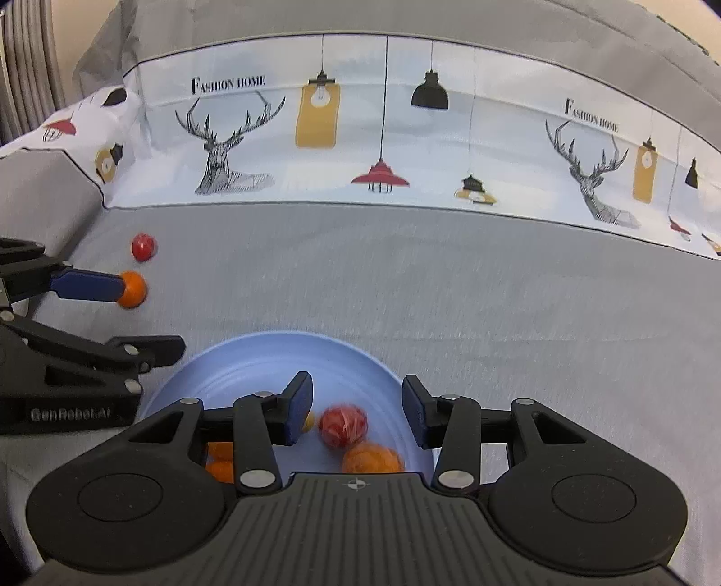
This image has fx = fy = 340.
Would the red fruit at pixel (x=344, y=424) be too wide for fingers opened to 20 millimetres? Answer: Yes.
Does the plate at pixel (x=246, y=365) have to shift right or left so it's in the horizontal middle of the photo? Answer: Right.
